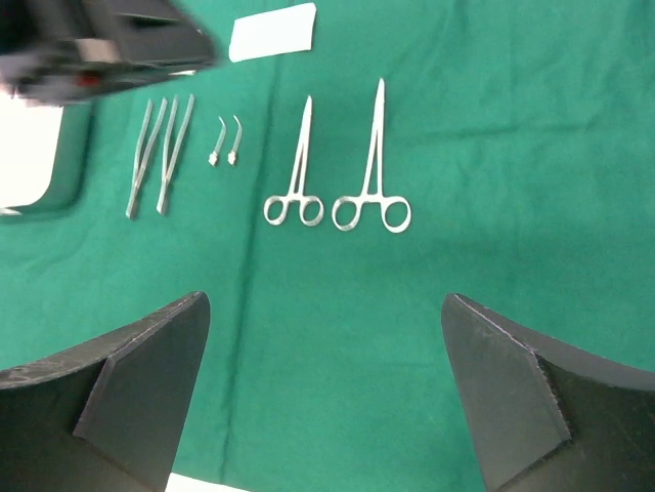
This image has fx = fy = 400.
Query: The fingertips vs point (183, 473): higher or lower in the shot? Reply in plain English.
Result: In the shot, the fingertips appear higher than point (183, 473).
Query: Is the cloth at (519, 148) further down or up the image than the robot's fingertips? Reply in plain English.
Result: The cloth at (519, 148) is further up in the image.
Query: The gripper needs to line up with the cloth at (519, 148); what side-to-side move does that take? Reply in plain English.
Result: 154 millimetres right or so.
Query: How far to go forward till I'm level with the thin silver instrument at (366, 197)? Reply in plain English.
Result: Something like 172 millimetres.
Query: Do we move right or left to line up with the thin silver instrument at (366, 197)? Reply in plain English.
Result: Easy: right.
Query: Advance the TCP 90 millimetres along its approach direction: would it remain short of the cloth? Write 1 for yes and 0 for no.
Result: 1
